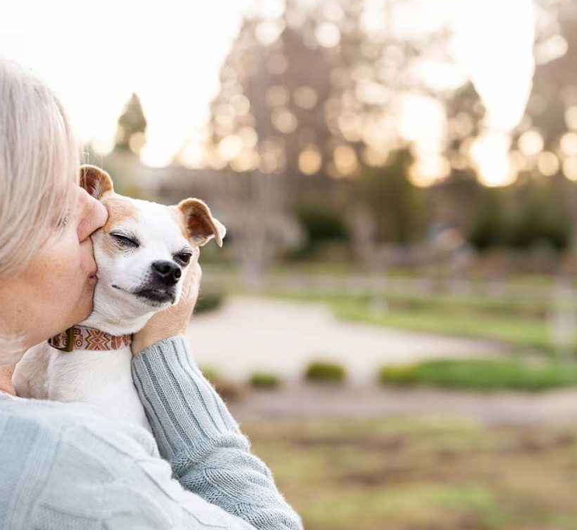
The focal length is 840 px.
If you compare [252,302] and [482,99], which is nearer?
[252,302]

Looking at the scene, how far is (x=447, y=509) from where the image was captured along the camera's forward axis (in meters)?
5.90

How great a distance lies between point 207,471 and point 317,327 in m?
14.4

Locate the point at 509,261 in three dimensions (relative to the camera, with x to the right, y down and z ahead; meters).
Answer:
(6.15, -0.10, 23.54)

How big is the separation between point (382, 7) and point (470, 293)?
36.0 ft

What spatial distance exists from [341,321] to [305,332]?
1727 millimetres

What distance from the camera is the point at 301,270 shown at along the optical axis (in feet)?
94.2

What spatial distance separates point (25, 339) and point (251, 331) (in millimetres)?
13897

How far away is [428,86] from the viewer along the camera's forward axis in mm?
28724

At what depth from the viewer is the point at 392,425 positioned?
8.31 meters

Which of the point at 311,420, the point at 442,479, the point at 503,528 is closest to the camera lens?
the point at 503,528

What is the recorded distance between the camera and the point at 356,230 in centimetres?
2872

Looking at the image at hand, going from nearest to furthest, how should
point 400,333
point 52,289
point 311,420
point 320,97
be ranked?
point 52,289
point 311,420
point 400,333
point 320,97

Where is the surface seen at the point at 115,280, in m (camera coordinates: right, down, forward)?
(-0.28, 0.02, 1.35)

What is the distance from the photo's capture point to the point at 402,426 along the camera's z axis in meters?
8.25

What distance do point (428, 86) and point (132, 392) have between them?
28.5 meters

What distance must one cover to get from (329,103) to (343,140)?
5.05 feet

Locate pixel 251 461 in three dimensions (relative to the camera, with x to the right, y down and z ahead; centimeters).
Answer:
(-5, 28, 119)

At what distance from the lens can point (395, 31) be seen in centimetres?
2737

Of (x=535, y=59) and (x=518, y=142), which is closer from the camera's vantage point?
(x=535, y=59)

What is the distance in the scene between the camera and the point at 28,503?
0.89 m

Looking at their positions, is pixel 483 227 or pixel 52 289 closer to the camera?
pixel 52 289

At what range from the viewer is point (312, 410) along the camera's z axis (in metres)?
9.06
